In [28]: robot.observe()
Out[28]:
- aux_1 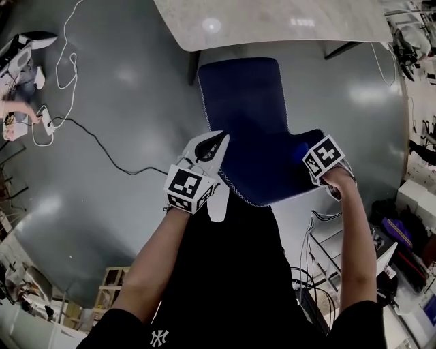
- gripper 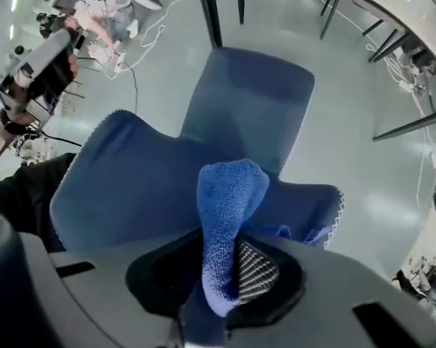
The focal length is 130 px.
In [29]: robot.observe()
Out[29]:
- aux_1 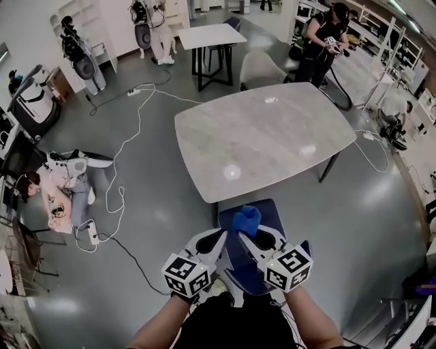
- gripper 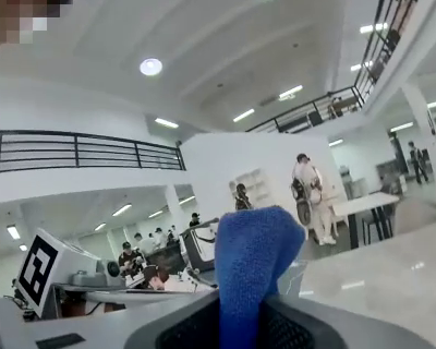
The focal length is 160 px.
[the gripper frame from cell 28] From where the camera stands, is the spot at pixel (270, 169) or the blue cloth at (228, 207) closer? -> blue cloth at (228, 207)
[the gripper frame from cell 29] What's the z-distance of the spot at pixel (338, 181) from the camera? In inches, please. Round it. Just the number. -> 123
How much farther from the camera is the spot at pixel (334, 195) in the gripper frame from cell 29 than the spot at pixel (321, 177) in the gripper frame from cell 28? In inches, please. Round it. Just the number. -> 89
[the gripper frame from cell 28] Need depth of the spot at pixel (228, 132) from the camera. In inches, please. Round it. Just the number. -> 16
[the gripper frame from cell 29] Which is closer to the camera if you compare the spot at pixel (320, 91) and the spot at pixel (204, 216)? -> spot at pixel (204, 216)
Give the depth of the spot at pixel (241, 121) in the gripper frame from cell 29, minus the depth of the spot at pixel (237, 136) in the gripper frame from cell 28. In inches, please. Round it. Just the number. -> 337
